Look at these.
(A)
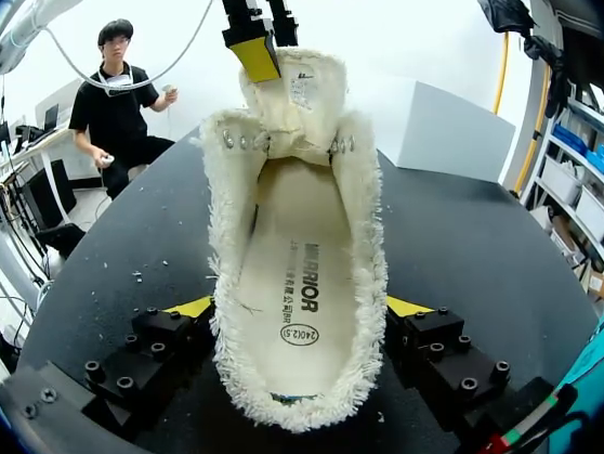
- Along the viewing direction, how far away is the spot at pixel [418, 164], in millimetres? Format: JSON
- {"estimate_mm": 329}
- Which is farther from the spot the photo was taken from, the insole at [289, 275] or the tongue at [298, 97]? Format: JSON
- {"estimate": "tongue"}
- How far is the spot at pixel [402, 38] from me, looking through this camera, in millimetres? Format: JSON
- {"estimate_mm": 1010}
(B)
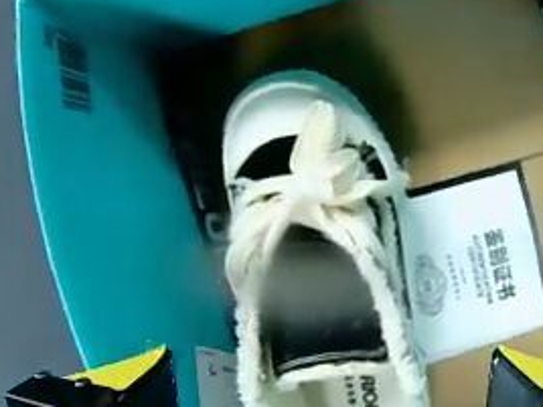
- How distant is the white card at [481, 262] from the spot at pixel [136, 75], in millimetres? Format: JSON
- {"estimate_mm": 240}
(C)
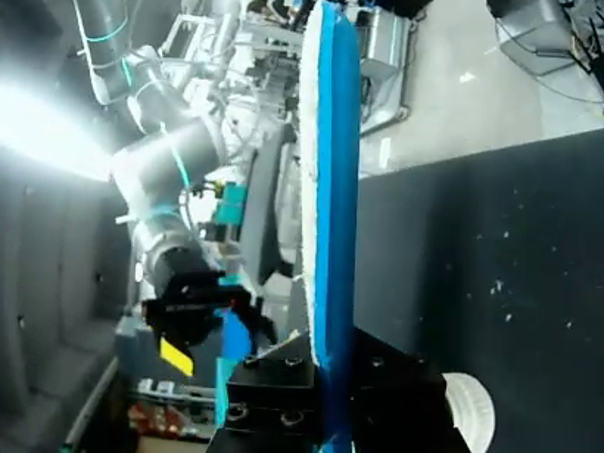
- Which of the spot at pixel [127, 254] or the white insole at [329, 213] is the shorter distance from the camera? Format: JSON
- {"estimate": "white insole at [329, 213]"}
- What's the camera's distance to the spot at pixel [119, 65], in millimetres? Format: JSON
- {"estimate_mm": 421}
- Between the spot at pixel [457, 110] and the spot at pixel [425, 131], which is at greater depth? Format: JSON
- {"estimate": "spot at pixel [425, 131]"}
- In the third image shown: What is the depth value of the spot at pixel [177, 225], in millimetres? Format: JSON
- {"estimate_mm": 433}
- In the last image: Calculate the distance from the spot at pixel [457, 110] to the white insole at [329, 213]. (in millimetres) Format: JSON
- {"estimate_mm": 1463}
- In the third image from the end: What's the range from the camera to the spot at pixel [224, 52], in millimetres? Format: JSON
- {"estimate_mm": 1125}
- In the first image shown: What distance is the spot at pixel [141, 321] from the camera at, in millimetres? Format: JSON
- {"estimate_mm": 64}
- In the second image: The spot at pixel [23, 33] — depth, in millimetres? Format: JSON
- {"estimate_mm": 149}
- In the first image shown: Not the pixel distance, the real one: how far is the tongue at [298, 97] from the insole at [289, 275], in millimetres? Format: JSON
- {"estimate_mm": 128}
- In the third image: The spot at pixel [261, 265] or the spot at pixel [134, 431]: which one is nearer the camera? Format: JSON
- {"estimate": "spot at pixel [261, 265]"}
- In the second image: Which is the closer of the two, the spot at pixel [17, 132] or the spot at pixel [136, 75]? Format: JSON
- {"estimate": "spot at pixel [136, 75]"}
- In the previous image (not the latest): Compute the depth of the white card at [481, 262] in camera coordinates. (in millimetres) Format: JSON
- {"estimate_mm": 248}
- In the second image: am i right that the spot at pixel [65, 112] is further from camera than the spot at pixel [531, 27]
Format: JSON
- {"estimate": false}
